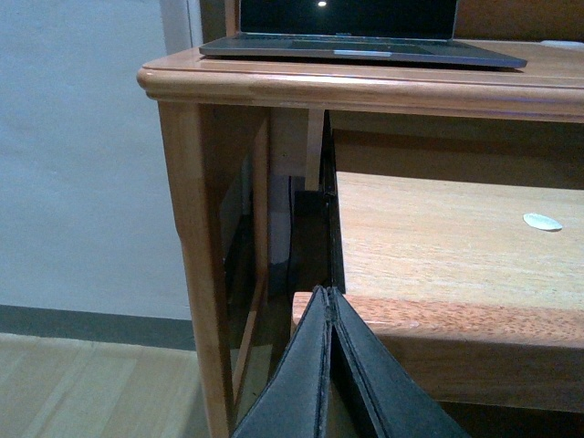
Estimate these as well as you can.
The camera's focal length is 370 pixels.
Question: How far does the spot at pixel column 445, row 318 lie from the point of view of this shot?
Answer: It's 15.5 centimetres away.

Question: Check: the spot at pixel column 380, row 370 nearer than 3.6 centimetres to camera? (Y/N)
Answer: N

Question: What distance is the pull-out shelf at column 429, row 238 from the camera at?
Answer: 23.9 centimetres.

